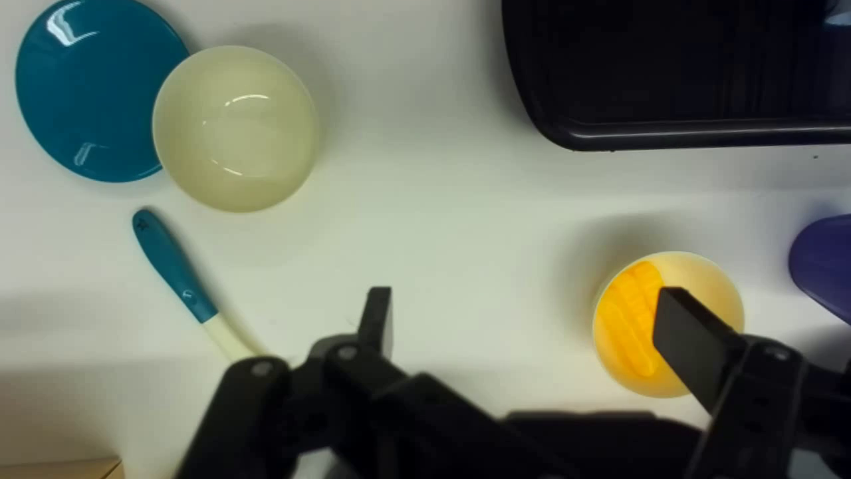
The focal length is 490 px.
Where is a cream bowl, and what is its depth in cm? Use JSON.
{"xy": [235, 130], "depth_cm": 26.6}
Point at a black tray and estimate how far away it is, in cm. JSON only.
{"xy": [665, 67], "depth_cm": 27.5}
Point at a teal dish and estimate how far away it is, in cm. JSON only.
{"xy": [93, 87], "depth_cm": 26.9}
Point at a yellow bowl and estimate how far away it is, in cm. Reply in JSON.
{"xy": [705, 275], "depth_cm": 26.3}
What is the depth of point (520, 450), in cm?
7.5
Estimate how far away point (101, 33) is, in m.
0.264
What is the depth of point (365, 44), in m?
0.273
